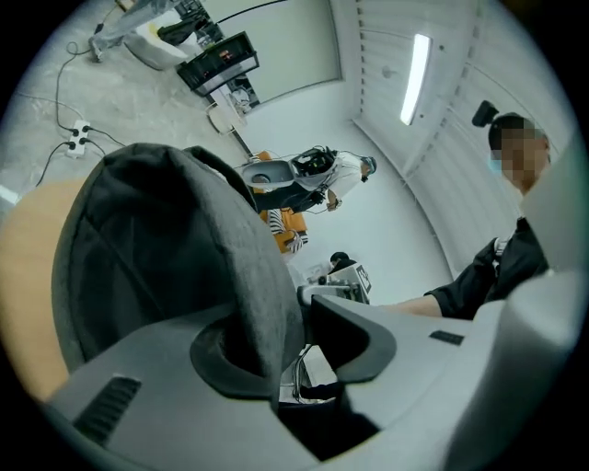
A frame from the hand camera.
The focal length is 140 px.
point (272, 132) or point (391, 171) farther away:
point (272, 132)
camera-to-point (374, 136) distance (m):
2.32
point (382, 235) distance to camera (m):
1.93
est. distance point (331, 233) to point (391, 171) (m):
1.69
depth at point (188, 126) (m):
1.02
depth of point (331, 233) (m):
2.15
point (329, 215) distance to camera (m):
2.24
